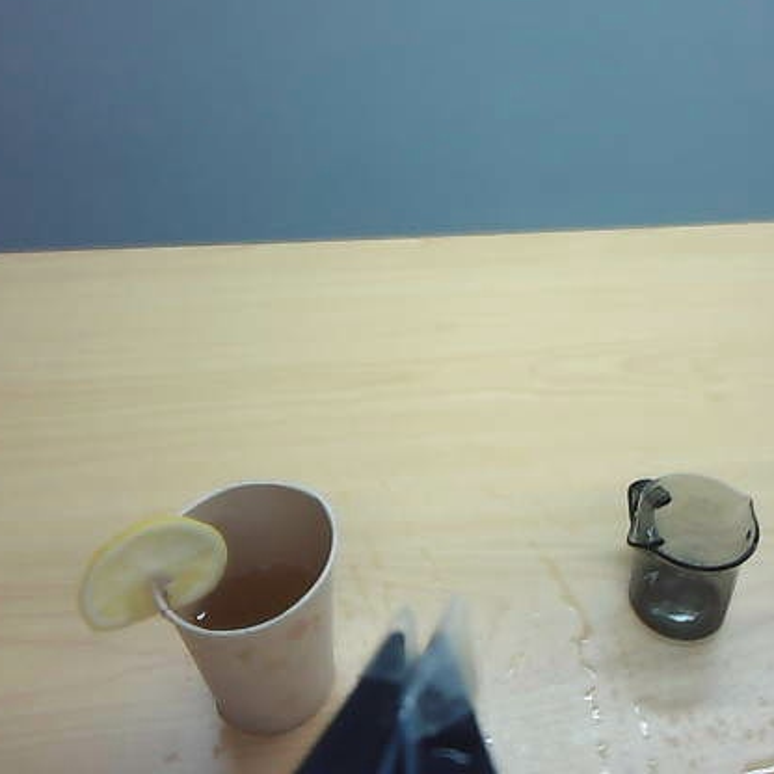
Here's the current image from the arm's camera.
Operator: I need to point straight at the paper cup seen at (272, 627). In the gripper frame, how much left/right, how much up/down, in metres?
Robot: Left: 0.077 metres, down: 0.175 metres.
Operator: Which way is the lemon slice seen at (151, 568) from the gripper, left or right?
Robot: Left.
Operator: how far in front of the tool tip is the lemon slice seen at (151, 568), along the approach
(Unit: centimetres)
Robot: Approx. 17.6 centimetres.
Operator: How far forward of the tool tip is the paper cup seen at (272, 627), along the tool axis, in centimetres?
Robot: Approx. 16.0 centimetres.
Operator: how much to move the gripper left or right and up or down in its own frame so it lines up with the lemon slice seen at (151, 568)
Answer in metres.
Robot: Left: 0.125 metres, down: 0.160 metres.
